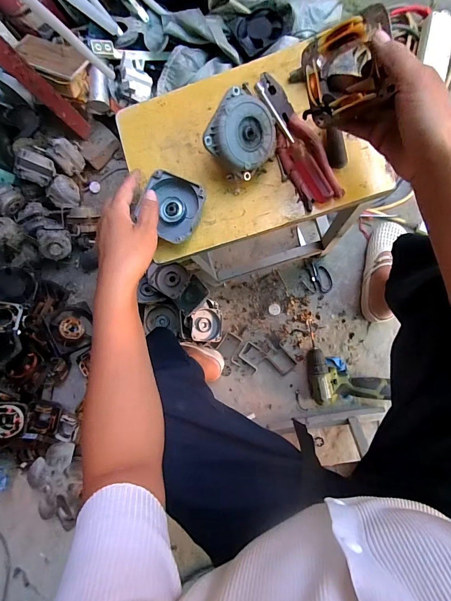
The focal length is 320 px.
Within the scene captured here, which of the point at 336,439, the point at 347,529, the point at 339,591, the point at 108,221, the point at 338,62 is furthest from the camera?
the point at 336,439

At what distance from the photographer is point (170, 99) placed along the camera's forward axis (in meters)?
0.455

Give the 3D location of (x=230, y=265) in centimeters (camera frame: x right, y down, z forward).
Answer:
(1.3, -9.7, 88.6)

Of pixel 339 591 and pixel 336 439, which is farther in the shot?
pixel 336 439

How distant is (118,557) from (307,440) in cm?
40.2

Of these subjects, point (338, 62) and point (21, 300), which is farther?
point (21, 300)

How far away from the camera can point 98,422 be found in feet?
1.054

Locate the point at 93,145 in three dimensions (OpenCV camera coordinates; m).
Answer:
(-0.366, -0.432, 0.885)

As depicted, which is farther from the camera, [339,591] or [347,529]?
[347,529]

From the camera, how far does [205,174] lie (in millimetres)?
440

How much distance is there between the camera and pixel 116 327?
329 mm

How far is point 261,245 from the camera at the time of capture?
2.843 ft

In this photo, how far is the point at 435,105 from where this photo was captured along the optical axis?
0.846 feet

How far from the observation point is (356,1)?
890mm

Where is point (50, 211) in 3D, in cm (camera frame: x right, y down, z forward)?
(-49.1, -25.1, 89.4)

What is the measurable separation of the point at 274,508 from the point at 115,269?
377 millimetres

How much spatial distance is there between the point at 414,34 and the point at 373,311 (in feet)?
2.302

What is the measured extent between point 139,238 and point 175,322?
1.553 ft

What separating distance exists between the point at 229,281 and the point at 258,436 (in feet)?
1.555

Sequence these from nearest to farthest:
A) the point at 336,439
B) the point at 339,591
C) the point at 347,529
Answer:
1. the point at 339,591
2. the point at 347,529
3. the point at 336,439

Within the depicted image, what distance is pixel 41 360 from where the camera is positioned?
2.730 ft

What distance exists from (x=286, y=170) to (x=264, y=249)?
45.5 centimetres

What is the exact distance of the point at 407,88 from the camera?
26.1 cm
